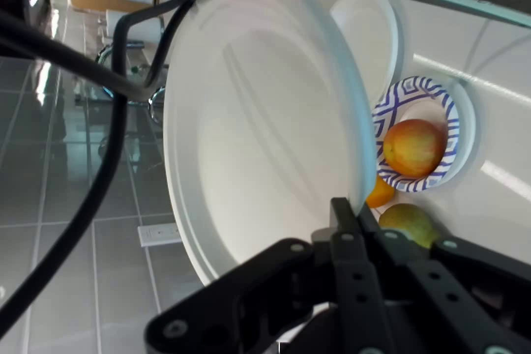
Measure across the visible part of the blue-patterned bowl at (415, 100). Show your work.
True span ~ 15.8 cm
Edge pixels: (412, 77), (422, 190)
Apparent span = sqrt((422 - 412)**2 + (190 - 77)**2) = 113 px
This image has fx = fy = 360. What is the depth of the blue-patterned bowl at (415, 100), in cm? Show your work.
Distance = focal length * true span / apparent span = 360 * 15.8 / 113 = 50.3 cm
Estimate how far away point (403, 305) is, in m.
0.097
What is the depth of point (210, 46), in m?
0.213
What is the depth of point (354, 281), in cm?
9.5
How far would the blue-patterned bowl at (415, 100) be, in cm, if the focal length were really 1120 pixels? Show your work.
Distance = focal length * true span / apparent span = 1120 * 15.8 / 113 = 156.6 cm
